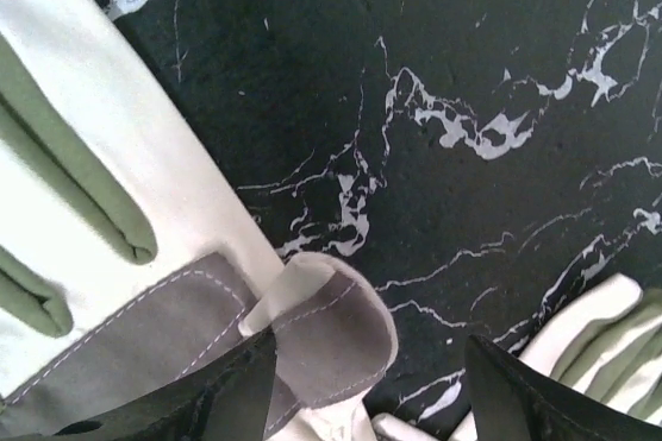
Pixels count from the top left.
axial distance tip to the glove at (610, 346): 5.0cm.
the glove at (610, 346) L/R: Right.
